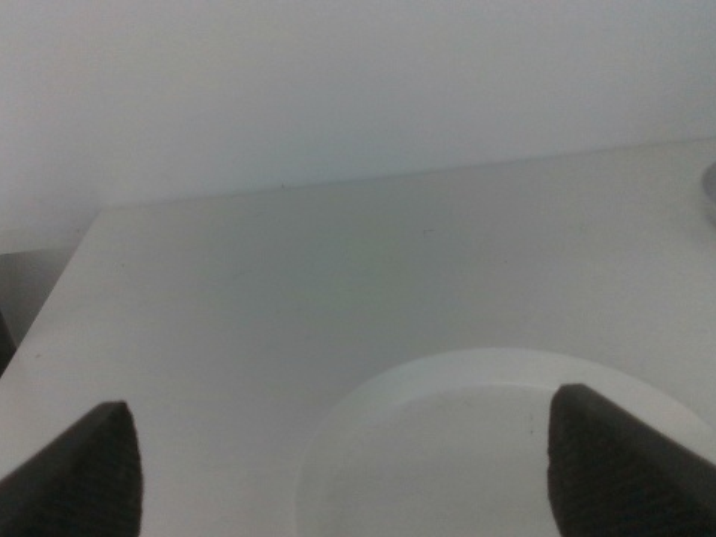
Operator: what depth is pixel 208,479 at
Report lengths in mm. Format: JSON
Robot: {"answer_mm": 327}
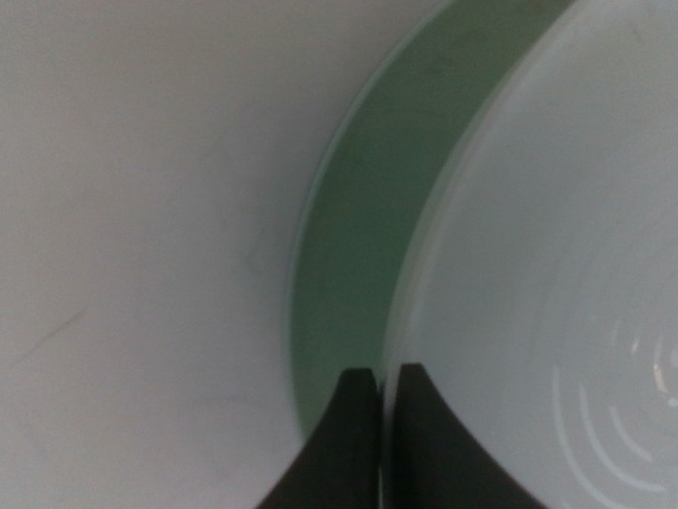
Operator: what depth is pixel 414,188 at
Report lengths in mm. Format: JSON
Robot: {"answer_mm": 159}
